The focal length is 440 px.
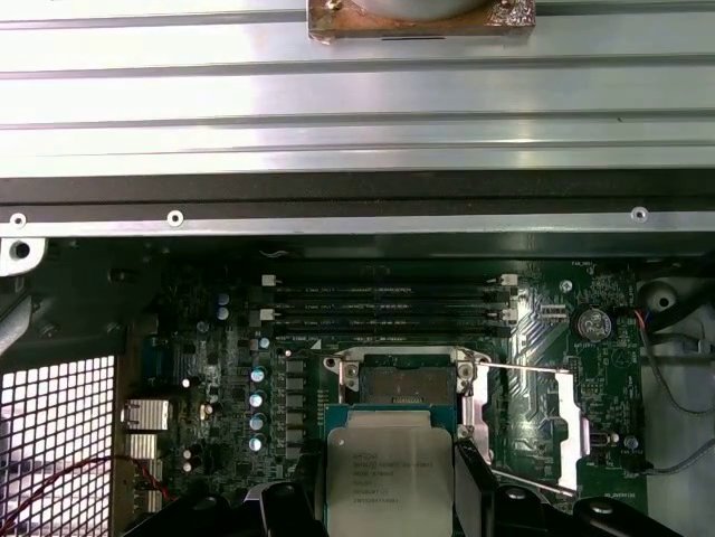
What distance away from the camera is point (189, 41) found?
0.320 m

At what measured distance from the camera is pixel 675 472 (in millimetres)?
276

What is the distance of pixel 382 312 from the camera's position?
277 millimetres

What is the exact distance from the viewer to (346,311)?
0.911 feet

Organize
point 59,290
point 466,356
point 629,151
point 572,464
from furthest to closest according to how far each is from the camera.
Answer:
point 629,151 → point 466,356 → point 572,464 → point 59,290

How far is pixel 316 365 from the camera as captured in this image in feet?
0.907

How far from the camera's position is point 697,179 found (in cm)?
12.7

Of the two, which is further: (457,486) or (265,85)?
(265,85)

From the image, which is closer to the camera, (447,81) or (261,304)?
(261,304)

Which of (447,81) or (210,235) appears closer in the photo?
(210,235)

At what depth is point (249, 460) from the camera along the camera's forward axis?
0.896ft

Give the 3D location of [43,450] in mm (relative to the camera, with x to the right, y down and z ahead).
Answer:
(-137, 76, 191)

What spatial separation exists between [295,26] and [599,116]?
22.3 cm

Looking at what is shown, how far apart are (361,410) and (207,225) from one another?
8.1 cm

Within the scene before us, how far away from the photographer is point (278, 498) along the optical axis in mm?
104

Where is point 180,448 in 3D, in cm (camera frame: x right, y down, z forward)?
(-11.0, 10.8, 27.4)

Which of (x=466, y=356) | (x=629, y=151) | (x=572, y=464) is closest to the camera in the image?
(x=572, y=464)

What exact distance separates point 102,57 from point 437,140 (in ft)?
0.833

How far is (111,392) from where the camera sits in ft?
0.794

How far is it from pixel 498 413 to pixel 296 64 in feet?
0.894

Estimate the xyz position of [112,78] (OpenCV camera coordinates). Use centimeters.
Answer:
(-18.0, -14.4, 32.2)

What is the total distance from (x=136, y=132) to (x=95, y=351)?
171 millimetres

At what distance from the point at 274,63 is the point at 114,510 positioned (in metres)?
0.301
